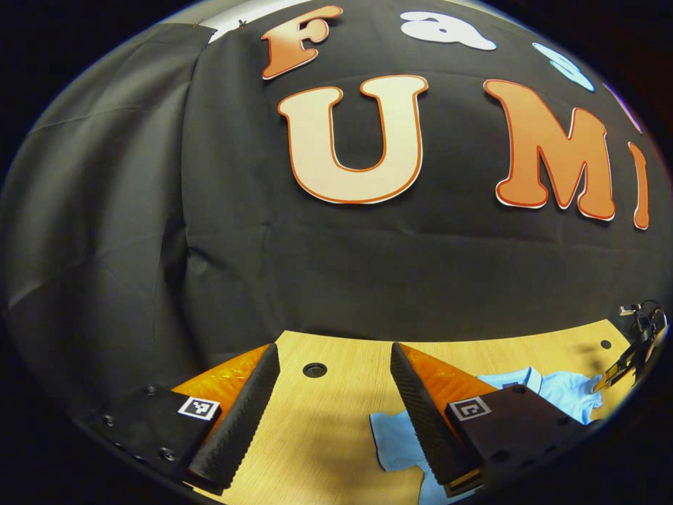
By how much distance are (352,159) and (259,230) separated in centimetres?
29.8

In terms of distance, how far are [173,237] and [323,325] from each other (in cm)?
46.9

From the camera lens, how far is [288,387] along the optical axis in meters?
0.385

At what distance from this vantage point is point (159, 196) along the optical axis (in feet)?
1.362

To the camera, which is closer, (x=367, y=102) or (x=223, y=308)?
(x=367, y=102)

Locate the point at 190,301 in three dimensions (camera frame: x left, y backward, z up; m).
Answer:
(0.391, -0.515, -0.144)

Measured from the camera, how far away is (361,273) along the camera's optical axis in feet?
1.647

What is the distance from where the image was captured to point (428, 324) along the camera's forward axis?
498 mm

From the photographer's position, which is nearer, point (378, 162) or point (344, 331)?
point (378, 162)

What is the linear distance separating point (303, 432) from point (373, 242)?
43.0 cm

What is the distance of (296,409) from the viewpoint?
324 mm

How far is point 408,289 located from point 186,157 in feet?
2.142

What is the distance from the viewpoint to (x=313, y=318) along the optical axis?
586 millimetres

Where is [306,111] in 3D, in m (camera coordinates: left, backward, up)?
(0.066, -0.423, 0.356)

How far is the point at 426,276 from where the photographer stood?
1.479 ft

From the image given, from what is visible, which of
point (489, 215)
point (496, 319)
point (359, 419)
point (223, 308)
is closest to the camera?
point (359, 419)

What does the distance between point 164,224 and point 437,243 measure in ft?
1.990

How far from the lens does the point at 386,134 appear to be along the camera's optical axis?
37.5cm

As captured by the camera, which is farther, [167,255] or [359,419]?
[167,255]

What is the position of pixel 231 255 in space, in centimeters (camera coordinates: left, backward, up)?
(26.7, -54.2, -0.6)

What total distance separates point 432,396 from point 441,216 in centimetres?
38.0

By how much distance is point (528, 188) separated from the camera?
298 millimetres

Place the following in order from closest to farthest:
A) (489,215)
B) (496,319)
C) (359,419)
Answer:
(359,419) → (489,215) → (496,319)
